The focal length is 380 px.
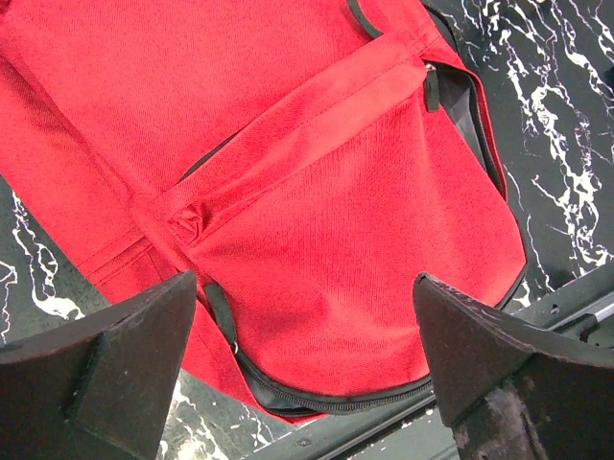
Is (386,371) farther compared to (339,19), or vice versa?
(339,19)

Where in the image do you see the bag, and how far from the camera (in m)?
(317, 191), 0.268 m

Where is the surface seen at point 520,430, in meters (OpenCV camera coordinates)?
(0.043, 0.040, 0.074)

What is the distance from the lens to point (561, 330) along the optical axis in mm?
402

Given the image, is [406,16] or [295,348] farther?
[406,16]

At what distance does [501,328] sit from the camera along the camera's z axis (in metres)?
0.090

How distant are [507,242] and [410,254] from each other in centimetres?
8.2

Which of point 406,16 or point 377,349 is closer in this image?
point 377,349

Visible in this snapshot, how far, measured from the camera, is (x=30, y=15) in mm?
240

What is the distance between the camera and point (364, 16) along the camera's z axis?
28.4cm

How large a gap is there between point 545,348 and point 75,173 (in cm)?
30.6

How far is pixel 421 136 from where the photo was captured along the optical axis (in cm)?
30.2

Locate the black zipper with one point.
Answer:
(336, 398)

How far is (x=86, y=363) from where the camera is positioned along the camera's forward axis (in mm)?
77

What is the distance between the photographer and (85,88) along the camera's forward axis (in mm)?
241

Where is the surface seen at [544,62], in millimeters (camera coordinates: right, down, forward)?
(275, -199, 431)

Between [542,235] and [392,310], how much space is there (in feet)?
0.841

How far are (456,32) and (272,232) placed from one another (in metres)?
0.325

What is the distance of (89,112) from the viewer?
239mm
